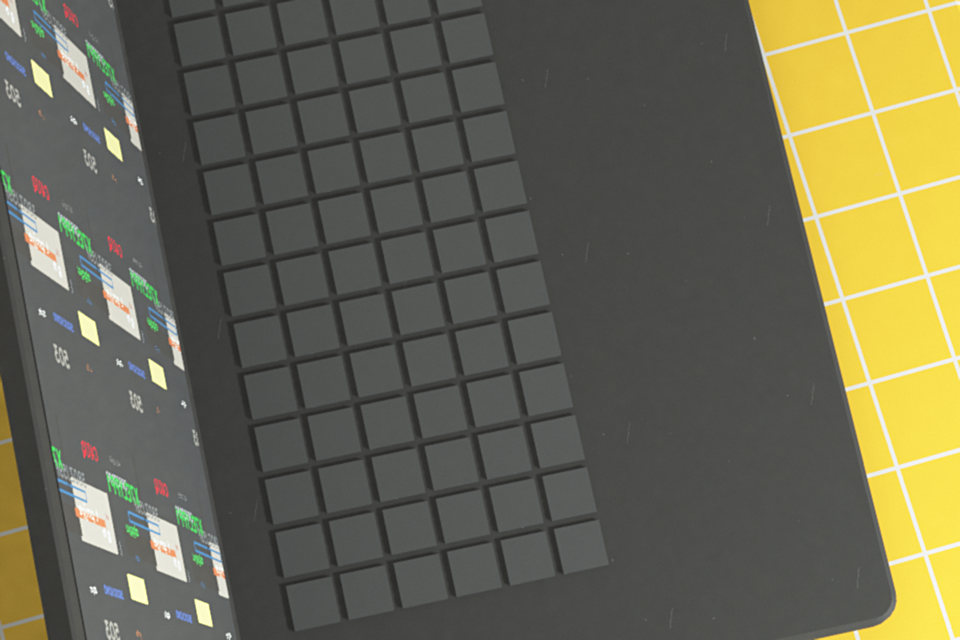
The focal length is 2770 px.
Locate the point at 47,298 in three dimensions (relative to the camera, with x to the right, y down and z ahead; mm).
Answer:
(-126, -6, 803)

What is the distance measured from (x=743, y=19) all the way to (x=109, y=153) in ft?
0.784

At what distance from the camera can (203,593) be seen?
91.2 cm

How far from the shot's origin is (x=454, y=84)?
99.9cm

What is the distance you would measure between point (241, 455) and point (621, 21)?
21.0cm

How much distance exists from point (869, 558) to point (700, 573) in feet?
0.194

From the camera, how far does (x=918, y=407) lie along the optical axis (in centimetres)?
98.6

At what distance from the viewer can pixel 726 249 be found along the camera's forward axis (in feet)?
3.236

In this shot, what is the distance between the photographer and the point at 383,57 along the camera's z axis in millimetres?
1000

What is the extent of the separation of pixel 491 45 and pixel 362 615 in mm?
212

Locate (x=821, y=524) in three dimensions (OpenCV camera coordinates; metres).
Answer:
(0.119, 0.071, 0.964)

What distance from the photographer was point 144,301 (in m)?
0.930

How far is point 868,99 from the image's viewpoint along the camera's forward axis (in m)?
1.012

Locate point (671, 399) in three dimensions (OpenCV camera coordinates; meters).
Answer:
(0.067, 0.028, 0.974)

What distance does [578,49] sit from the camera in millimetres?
1003

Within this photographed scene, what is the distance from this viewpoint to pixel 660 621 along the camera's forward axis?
0.956 metres

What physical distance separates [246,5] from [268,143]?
53 mm

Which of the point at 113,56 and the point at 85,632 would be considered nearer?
the point at 85,632

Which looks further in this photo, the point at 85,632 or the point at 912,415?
the point at 912,415

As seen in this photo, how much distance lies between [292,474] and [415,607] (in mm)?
63
